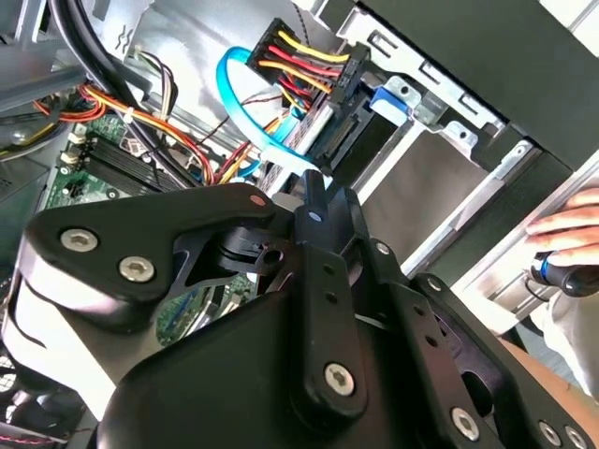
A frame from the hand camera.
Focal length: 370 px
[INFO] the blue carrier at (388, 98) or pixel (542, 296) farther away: Pixel (542, 296)
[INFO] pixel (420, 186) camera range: 0.257 m
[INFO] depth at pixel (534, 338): 0.886 m
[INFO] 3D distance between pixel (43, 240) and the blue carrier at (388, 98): 0.139 m
